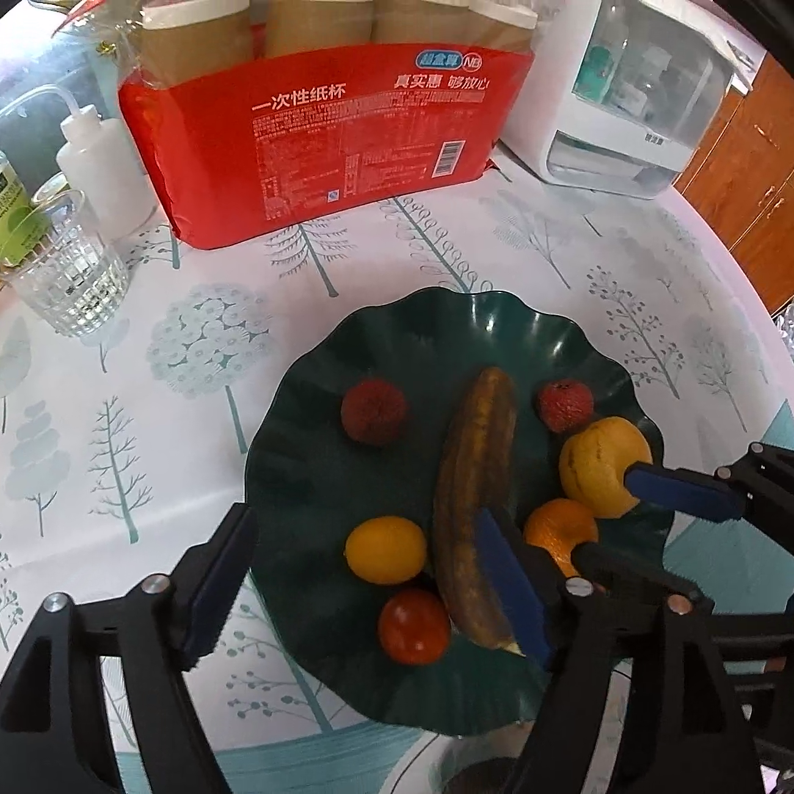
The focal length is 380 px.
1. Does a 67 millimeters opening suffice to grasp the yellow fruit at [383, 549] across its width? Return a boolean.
True
